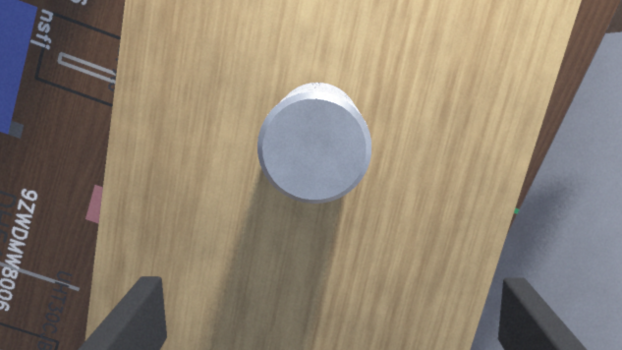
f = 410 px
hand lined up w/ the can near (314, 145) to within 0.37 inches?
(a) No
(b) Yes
(a)
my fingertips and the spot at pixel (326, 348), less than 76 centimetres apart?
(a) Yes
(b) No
(a)
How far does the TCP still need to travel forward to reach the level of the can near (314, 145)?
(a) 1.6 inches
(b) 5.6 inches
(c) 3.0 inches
(b)
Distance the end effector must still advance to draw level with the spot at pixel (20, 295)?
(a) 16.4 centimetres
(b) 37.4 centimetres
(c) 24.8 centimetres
(c)
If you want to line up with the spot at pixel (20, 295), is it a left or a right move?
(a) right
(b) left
(b)
